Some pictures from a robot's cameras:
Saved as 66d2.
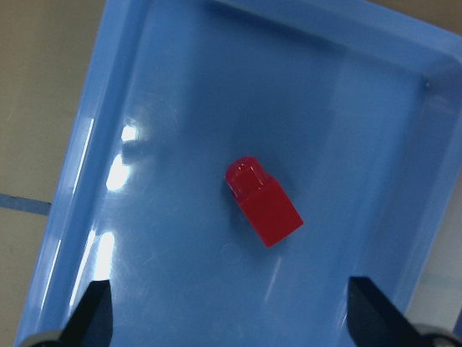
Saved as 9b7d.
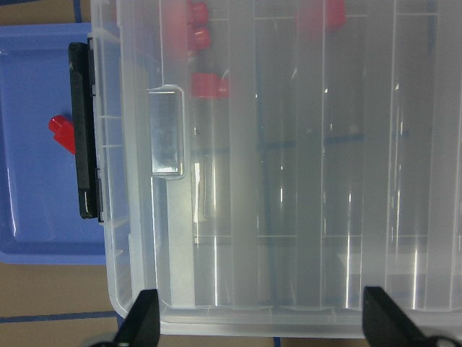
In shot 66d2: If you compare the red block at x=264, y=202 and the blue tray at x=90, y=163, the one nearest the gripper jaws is the red block.
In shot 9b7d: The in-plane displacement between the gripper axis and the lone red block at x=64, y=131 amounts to 240 millimeters to the left and 82 millimeters up.
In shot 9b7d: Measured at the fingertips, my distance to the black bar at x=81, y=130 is 252 millimeters.
